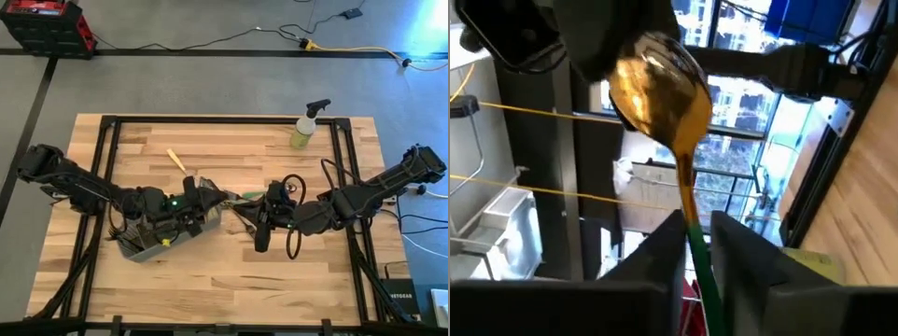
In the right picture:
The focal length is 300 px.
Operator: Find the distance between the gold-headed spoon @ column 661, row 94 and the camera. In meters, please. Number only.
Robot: 0.101
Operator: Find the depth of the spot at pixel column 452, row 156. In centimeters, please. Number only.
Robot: 290.1
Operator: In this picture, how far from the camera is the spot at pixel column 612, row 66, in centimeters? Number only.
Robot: 10.4
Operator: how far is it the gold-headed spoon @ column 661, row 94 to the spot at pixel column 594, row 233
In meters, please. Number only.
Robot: 4.326
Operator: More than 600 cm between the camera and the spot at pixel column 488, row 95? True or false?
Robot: false
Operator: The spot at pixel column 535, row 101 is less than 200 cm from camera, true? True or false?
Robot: false
